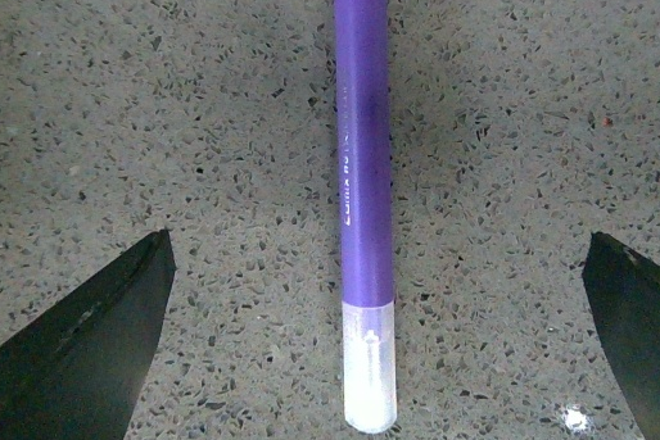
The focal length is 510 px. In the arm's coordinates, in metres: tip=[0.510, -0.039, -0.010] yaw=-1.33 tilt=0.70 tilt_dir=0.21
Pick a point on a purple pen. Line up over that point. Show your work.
Purple pen: at (370, 393)
Where the gripper would land: (351, 247)
Gap right in the picture ≈ 0.006 m
Gap up in the picture ≈ -0.042 m
Picture right, in the arm's axes = (cos(yaw), sin(yaw)) = (cos(-1.33), sin(-1.33)) = (0.238, -0.971)
Picture up, in the arm's axes = (-sin(yaw), cos(yaw)) = (0.971, 0.238)
Move = gap right · picture right + gap up · picture up = 0.006 · (0.238, -0.971) + (-0.042) · (0.971, 0.238) = (-0.039, -0.016) m
Target = tip + move = (0.510, -0.039) + (-0.039, -0.016) = (0.471, -0.055) m
Distance to move = √((-0.039)² + (-0.016)²) = 0.042 m
Lined up to begin with (within 0.02 m)? 0.042 ≥ 0.02, so no
